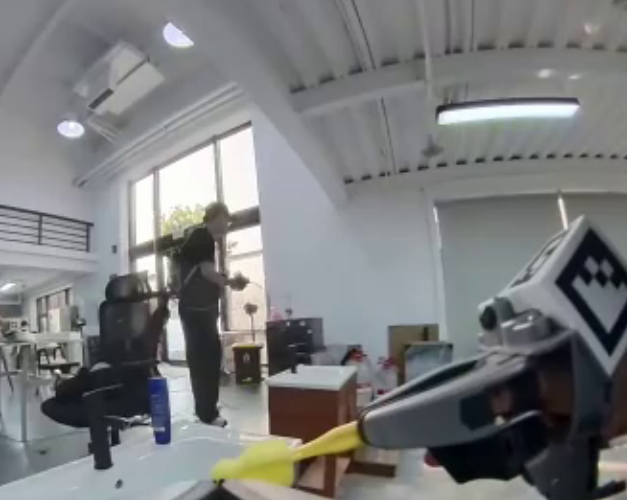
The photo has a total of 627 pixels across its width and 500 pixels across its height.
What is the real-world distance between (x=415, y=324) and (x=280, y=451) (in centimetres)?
372.5

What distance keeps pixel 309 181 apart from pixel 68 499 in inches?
168.43

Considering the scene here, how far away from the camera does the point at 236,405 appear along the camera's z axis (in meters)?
2.596

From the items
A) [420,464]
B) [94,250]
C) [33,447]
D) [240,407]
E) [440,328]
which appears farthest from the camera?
[94,250]

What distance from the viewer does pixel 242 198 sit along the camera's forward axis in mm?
4796

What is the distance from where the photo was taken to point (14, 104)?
3563 millimetres

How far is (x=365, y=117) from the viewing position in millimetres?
2850

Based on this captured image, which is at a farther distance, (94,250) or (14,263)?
(94,250)

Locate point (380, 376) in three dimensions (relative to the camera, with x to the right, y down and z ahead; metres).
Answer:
(0.738, 1.234, 2.853)

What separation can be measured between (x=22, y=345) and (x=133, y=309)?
1052mm

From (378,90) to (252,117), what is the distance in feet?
10.242

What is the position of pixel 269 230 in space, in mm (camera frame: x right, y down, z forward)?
(-621, -288, 4282)

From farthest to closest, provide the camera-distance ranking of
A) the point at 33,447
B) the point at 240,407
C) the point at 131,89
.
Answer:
the point at 131,89, the point at 240,407, the point at 33,447

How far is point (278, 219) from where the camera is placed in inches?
168.43

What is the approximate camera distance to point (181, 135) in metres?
5.018

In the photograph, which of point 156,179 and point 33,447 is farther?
point 156,179

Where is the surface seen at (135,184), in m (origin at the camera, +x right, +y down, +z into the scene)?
(-3.629, -1.601, 5.520)

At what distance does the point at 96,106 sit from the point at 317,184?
3.729 meters

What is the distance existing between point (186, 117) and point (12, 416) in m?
5.037

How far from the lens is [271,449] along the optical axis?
0.161 metres

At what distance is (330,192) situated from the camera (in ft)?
12.315

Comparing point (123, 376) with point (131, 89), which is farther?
point (131, 89)

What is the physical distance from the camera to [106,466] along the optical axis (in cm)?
38.7
